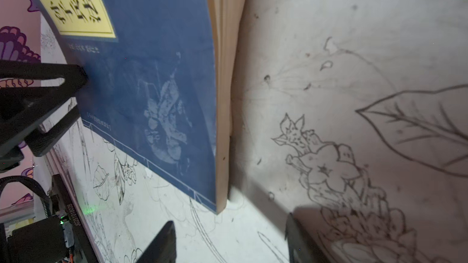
Operator: Which way, right or left, should a helper shove the book, as seen by the camera, so the gap between it and the gripper shrinks?
Robot: right
Operator: Stitching this image onto the right end of a panorama, would the book sit nearer the stitch line than the far edge?
Robot: yes
